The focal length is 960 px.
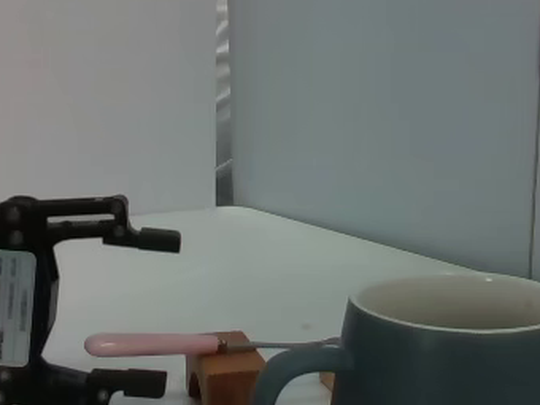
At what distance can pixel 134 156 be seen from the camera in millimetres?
941

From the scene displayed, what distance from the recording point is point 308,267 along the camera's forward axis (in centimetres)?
74.8

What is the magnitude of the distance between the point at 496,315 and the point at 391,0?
48.1 cm

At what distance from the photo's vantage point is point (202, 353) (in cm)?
45.1

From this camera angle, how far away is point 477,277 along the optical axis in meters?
0.369

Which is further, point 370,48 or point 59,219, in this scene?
point 370,48

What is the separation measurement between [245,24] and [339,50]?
14.8 centimetres

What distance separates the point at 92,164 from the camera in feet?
3.017

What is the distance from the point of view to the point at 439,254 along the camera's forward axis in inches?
30.75

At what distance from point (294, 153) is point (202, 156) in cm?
10.7

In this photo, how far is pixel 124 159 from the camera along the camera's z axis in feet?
3.072

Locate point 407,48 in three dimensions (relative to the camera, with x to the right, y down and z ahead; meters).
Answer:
(0.112, -0.126, 0.784)

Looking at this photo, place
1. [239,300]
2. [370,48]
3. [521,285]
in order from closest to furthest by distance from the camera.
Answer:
[521,285], [239,300], [370,48]

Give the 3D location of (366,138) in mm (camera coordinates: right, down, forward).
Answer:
(84, -56, 839)

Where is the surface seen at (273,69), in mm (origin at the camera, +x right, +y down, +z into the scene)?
(4, -129, 937)

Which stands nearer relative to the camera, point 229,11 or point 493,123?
point 493,123

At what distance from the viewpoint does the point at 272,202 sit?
96.6 centimetres

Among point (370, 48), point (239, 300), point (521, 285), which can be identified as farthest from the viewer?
point (370, 48)

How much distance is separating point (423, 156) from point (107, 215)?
40.5 centimetres

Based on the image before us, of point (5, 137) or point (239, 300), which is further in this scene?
point (5, 137)

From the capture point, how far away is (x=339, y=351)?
321 mm

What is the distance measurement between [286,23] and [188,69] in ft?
0.366

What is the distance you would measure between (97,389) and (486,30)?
16.79 inches
